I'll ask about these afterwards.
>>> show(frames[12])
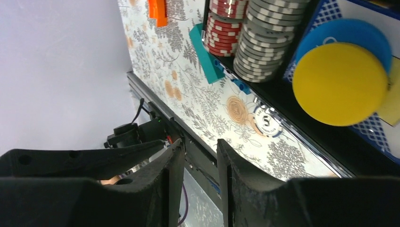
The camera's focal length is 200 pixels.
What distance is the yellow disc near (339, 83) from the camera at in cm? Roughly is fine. That's 11 cm.
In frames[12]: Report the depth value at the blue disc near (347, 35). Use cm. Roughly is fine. 11 cm, roughly.
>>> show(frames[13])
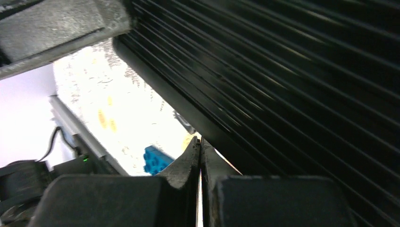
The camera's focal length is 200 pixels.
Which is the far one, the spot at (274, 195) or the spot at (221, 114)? It would be the spot at (221, 114).
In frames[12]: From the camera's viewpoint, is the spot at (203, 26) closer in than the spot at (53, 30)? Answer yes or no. yes
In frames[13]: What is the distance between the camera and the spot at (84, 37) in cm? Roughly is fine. The depth is 9 cm.
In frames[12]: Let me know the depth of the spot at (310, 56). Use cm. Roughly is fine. The spot at (310, 56) sits about 12 cm away.
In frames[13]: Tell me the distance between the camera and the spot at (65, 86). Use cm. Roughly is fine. Around 44 cm.
